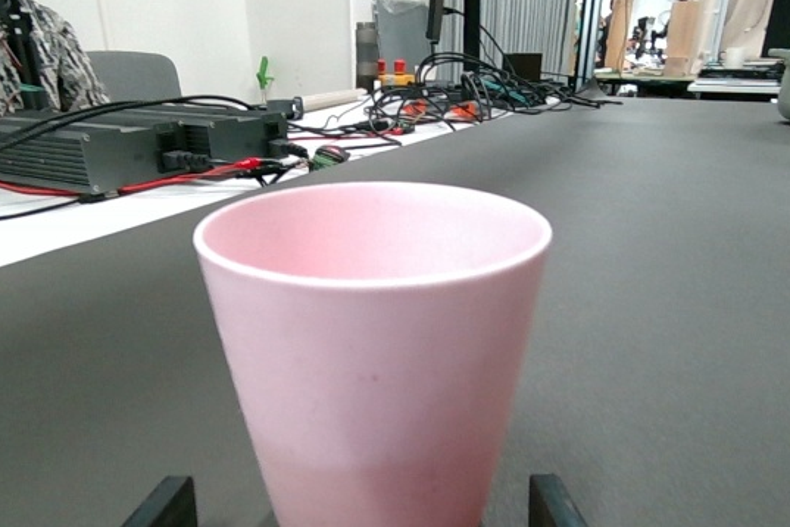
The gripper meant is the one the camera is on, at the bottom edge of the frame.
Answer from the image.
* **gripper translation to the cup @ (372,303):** Right 1cm; up 7cm; back 6cm.
